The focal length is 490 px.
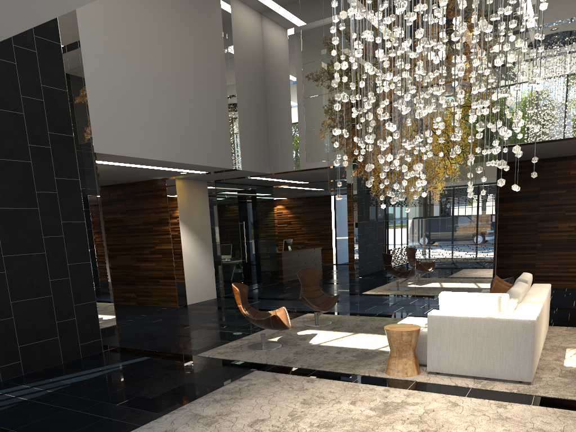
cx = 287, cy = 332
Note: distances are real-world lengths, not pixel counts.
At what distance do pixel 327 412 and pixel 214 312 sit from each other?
6068 millimetres

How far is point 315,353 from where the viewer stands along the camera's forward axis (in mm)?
6351

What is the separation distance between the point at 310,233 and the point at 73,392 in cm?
1592

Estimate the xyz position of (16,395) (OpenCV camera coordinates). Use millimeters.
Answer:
(-2983, 687, 5319)

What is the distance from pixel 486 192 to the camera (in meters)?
8.50

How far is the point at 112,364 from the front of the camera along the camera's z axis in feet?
21.0

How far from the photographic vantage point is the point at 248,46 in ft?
31.6

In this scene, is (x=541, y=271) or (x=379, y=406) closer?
(x=379, y=406)

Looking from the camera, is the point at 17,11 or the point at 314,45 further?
the point at 314,45

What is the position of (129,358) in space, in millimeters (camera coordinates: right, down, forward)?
(-2176, 350, 6665)

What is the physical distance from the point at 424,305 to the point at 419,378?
4646mm

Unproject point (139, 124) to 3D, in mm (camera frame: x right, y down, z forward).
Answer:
(-2276, -3190, 7420)

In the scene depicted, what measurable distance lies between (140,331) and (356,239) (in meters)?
4.63

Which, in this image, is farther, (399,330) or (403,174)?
(403,174)

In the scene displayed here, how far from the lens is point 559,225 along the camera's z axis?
10.5 meters

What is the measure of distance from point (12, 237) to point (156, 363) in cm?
229

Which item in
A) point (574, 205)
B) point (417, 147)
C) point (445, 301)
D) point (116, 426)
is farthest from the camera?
point (574, 205)

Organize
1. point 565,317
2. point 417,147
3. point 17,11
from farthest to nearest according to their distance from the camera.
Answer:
point 565,317, point 417,147, point 17,11

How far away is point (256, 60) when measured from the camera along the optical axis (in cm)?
988

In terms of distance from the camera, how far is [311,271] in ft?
27.7

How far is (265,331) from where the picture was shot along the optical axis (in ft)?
25.8

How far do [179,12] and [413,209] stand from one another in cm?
506

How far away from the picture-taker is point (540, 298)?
18.3 feet
